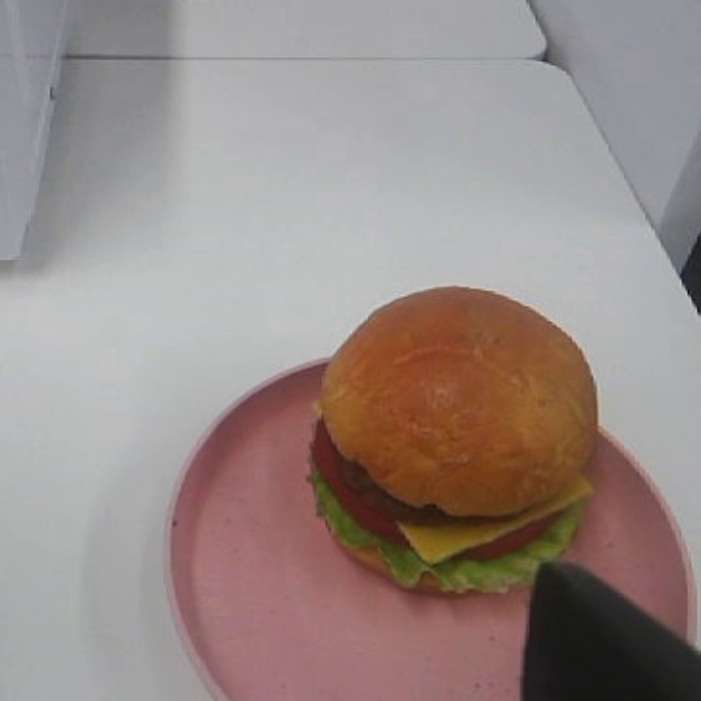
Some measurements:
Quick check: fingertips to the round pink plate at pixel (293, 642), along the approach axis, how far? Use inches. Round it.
Roughly 8in ahead of the tips.
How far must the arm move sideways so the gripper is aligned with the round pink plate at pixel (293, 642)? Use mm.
Roughly 18mm right.
